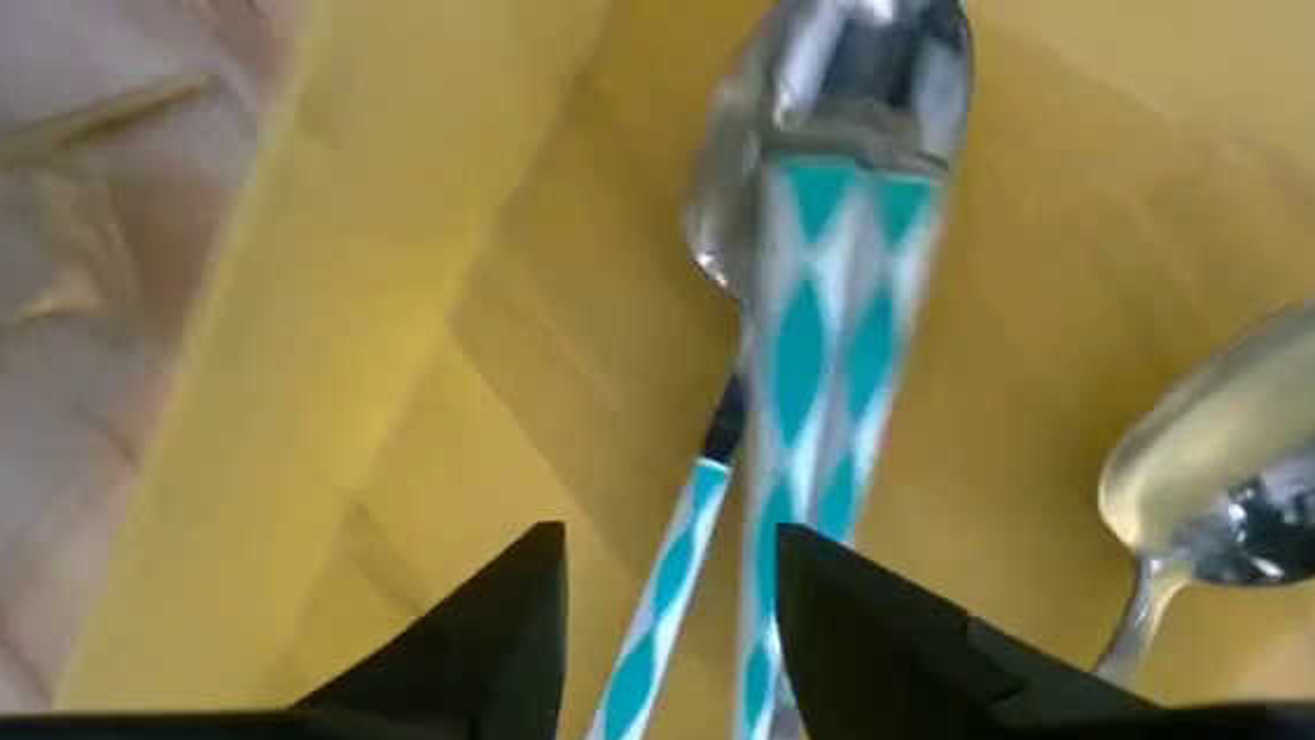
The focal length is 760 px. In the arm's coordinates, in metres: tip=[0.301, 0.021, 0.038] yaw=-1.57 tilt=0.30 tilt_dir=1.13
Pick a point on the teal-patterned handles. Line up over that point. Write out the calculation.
Teal-patterned handles: at (809, 374)
Spot straight below the gripper: (716, 475)
Gap right in the image ≈ 0.016 m
Gap up in the image ≈ 0.021 m
Image right, in the arm's axes = (cos(yaw), sin(yaw)) = (cos(-1.57), sin(-1.57)) = (0.001, -1.000)
Image up, in the arm's axes = (-sin(yaw), cos(yaw)) = (1.000, 0.001)
Move = gap right · image right + gap up · image up = 0.016 · (0.001, -1.000) + 0.021 · (1.000, 0.001) = (0.021, -0.016) m
Target = tip + move = (0.301, 0.021) + (0.021, -0.016) = (0.322, 0.005) m
Distance to move = √(0.021² + (-0.016)²) = 0.026 m
Lined up already (within 0.02 m)? 0.026 ≥ 0.02, so no
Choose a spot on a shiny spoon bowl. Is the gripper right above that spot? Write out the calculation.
Shiny spoon bowl: at (1225, 456)
Spot straight below the gripper: (716, 475)
Gap right in the image ≈ 0.079 m
Gap up in the image ≈ 0.011 m
Image right, in the arm's axes = (cos(yaw), sin(yaw)) = (cos(-1.57), sin(-1.57)) = (0.001, -1.000)
Image up, in the arm's axes = (-sin(yaw), cos(yaw)) = (1.000, 0.001)
Move = gap right · image right + gap up · image up = 0.079 · (0.001, -1.000) + 0.011 · (1.000, 0.001) = (0.011, -0.079) m
Target = tip + move = (0.301, 0.021) + (0.011, -0.079) = (0.312, -0.058) m
Distance to move = √(0.011² + (-0.079)²) = 0.080 m
Lined up (within 0.02 m)? 0.080 ≥ 0.02, so no
